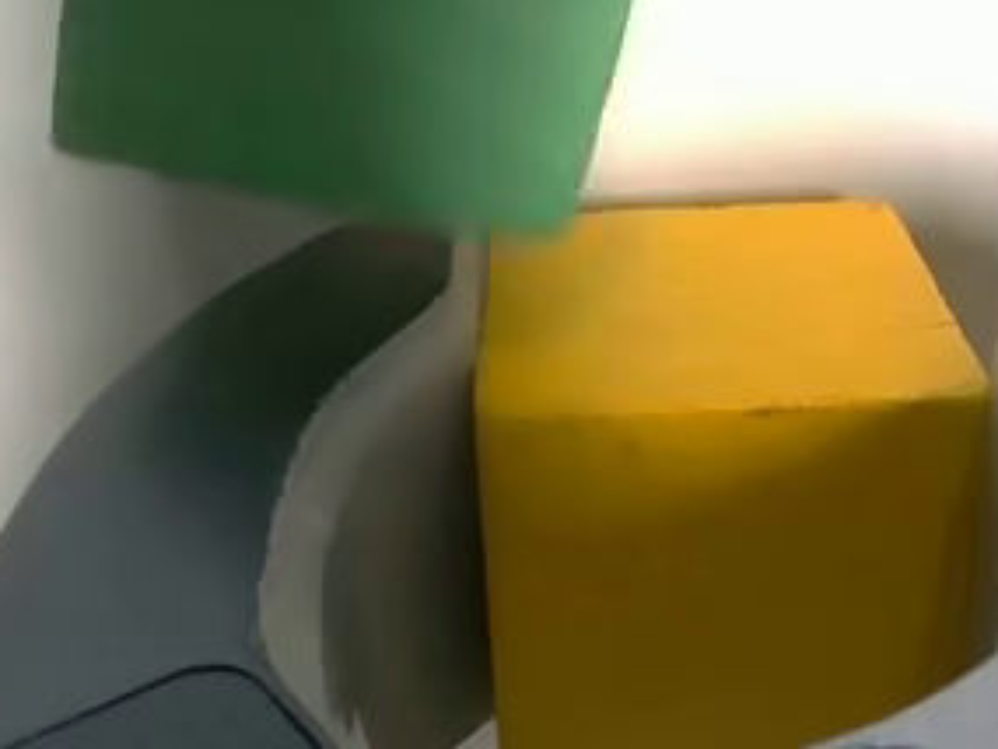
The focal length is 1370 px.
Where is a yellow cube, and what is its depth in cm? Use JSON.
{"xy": [726, 393], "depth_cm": 10.3}
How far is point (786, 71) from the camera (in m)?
0.143
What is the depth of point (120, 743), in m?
0.072
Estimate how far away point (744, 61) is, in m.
0.142
